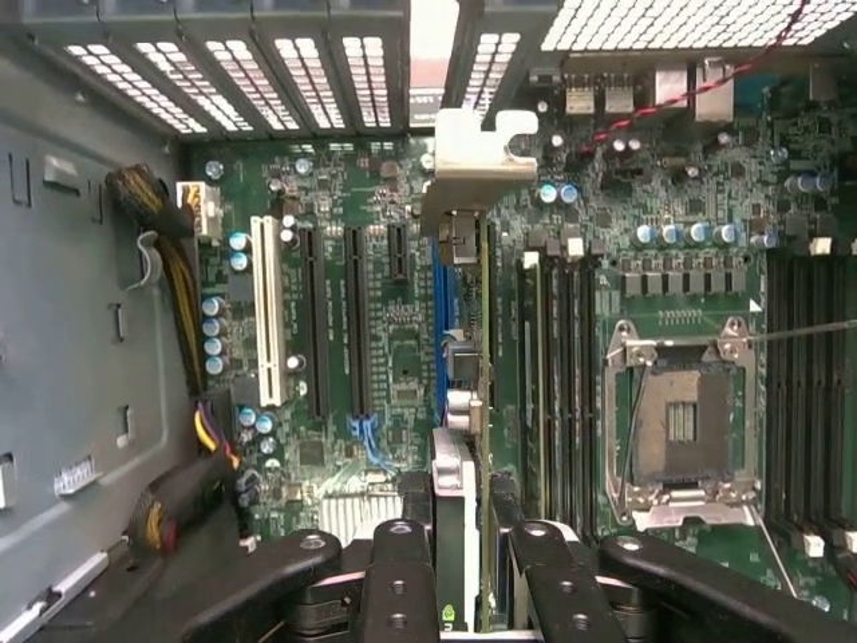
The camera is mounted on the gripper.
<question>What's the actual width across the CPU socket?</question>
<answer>0.078 m</answer>
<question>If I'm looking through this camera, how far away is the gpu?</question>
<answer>0.129 m</answer>
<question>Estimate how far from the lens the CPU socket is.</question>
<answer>0.260 m</answer>
